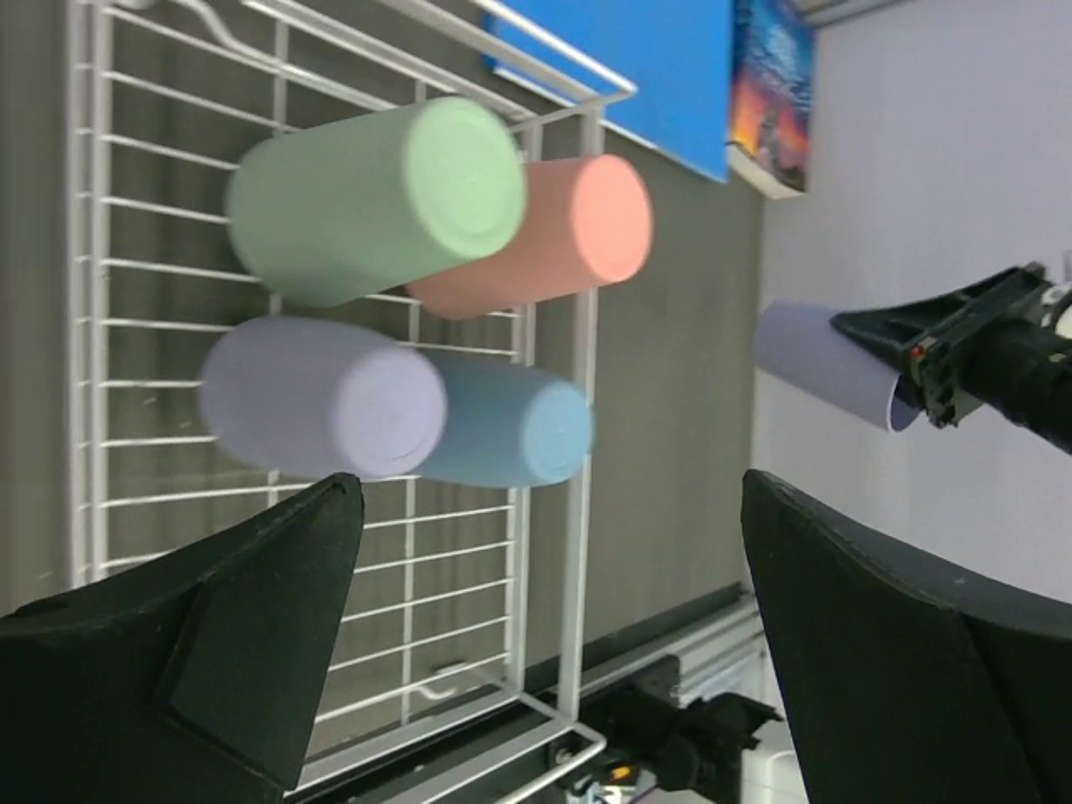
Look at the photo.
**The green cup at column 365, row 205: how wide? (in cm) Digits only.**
6.8

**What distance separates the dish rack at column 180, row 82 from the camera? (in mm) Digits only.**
331

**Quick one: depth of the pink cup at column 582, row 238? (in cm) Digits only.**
29.9

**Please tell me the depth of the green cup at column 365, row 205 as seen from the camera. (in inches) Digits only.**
9.7

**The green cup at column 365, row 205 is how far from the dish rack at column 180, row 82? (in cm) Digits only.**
17.1

